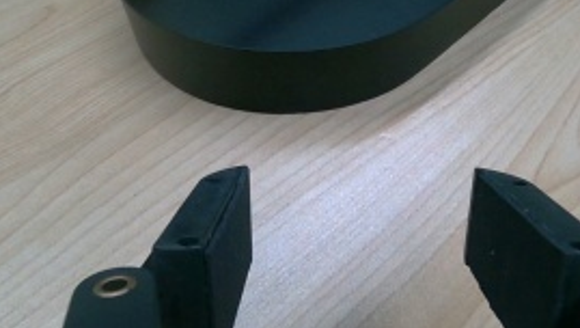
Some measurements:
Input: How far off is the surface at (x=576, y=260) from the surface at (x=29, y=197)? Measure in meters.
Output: 0.167
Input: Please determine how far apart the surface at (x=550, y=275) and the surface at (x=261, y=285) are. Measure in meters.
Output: 0.089
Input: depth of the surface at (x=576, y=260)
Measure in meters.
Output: 0.066
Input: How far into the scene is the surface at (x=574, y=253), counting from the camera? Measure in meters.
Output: 0.066
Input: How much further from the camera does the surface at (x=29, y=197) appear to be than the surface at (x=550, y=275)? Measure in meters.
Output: 0.098
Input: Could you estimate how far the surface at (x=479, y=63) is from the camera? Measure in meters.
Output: 0.196
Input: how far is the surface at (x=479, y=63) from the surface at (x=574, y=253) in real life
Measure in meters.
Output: 0.147
